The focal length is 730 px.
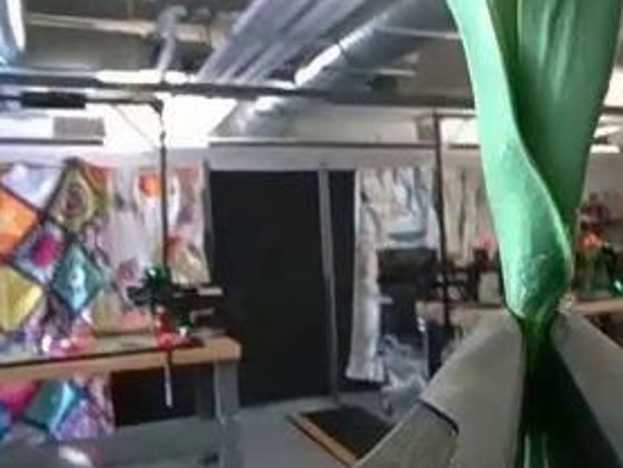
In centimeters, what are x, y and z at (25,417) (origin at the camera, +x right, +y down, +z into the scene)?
(-106.6, 70.4, 309.8)

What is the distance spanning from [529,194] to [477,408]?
0.118 feet

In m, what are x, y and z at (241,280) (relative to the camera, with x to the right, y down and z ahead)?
(-0.399, 0.282, 4.704)

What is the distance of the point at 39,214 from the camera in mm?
3757

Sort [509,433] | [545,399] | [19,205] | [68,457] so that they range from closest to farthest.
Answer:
1. [509,433]
2. [545,399]
3. [68,457]
4. [19,205]

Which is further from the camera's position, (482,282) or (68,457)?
(482,282)

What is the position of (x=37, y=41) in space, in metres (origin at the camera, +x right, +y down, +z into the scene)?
(-1.599, -1.160, 4.784)

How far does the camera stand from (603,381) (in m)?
0.075

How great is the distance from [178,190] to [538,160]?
13.097 feet

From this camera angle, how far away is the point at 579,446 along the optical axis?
0.074 meters

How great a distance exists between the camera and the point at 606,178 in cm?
474.7

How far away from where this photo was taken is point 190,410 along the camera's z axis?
3.113m

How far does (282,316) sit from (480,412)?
473.3 centimetres

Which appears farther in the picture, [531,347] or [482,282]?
[482,282]

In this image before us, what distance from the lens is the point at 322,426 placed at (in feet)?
15.174

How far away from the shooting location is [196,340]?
2.850 meters

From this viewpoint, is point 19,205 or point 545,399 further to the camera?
point 19,205

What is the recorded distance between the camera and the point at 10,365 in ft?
8.831

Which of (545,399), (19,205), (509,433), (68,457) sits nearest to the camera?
(509,433)

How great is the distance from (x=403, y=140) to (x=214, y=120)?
4.181ft

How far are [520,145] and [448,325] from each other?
3762mm

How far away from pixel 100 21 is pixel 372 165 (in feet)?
6.194

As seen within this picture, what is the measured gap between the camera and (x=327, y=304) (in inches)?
191.97
